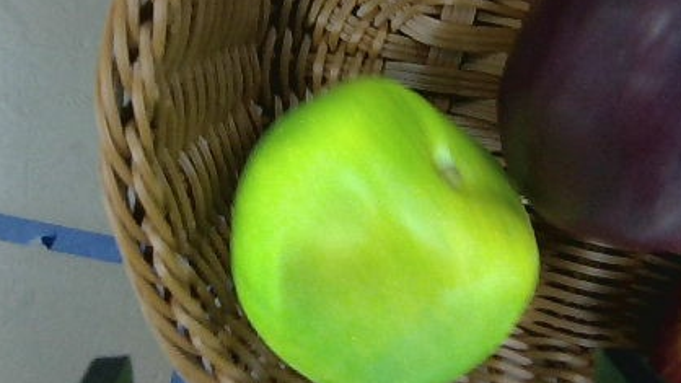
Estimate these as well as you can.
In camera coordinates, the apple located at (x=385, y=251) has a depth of 0.189 m.
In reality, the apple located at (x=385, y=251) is 0.084 m wide.
